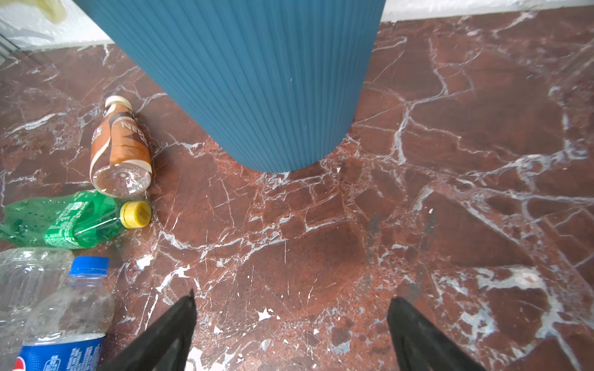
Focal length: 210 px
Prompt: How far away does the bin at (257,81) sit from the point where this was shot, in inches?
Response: 5.0

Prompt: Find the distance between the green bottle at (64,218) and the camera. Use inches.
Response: 9.4

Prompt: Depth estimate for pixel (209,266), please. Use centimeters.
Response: 23.4

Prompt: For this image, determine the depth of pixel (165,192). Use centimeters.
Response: 27.9

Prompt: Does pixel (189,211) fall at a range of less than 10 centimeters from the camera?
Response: no

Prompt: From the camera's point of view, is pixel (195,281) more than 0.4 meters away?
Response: no

